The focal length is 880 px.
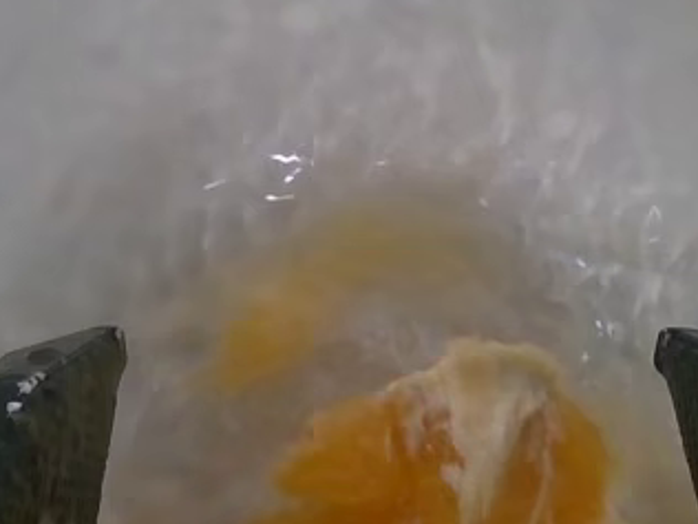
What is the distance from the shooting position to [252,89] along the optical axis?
0.130 m

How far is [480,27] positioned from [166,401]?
0.245 feet

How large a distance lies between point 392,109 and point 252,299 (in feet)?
0.118

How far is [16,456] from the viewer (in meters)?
0.069

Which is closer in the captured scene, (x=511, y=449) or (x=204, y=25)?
(x=511, y=449)

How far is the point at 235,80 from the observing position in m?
0.130

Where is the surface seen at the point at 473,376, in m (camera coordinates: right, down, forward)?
(0.014, 0.013, 0.102)

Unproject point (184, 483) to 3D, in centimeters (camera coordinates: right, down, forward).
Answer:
(-2.1, 2.9, 11.2)

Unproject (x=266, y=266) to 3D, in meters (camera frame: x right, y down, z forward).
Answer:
(-0.012, 0.001, 0.125)

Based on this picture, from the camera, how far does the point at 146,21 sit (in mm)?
129

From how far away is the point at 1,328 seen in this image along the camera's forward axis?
116 mm

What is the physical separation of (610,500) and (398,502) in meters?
0.025

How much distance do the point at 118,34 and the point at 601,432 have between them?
87 mm

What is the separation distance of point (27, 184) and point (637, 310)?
0.294ft

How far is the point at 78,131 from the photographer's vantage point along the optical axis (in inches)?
4.88

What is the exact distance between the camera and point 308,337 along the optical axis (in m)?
0.121

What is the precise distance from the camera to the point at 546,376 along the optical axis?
4.04 inches

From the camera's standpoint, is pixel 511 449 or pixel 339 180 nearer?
pixel 511 449

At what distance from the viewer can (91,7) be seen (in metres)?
0.128

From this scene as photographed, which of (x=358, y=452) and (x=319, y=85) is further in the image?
(x=319, y=85)
